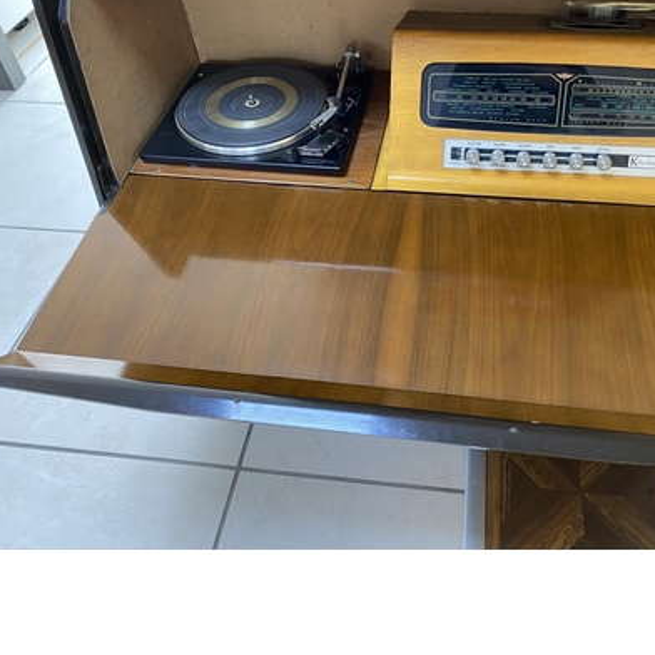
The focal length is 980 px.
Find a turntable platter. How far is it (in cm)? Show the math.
Location: (249, 109)
Edges: (176, 122), (326, 96)
Span in pixels = sqrt((326 - 176)**2 + (122 - 96)**2) = 152 px
Real span ~ 26.8 cm
Depth = focal length * real span / span in pixels = 980 * 26.8 / 152 = 172.8 cm
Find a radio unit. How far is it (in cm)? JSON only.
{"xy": [565, 109], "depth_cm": 152.7}
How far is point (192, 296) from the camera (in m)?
1.45
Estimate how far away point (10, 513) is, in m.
1.99
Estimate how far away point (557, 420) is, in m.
1.25
